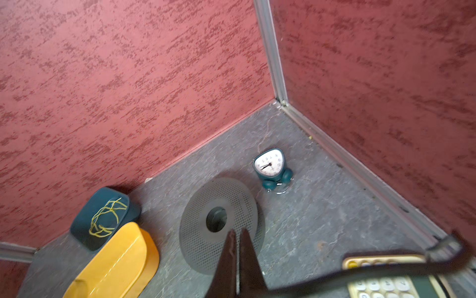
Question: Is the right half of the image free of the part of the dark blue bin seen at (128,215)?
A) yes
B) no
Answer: A

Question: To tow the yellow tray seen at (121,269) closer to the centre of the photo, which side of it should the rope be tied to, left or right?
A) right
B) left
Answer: A

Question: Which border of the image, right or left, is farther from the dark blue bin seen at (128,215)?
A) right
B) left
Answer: A

